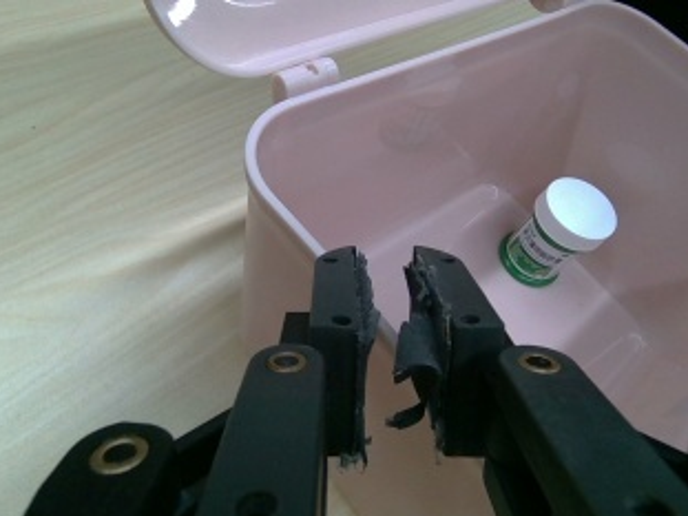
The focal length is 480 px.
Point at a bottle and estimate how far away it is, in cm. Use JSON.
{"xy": [571, 224], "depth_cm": 24.2}
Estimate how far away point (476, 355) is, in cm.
7.8
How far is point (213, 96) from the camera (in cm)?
31.2
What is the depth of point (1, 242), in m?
0.228
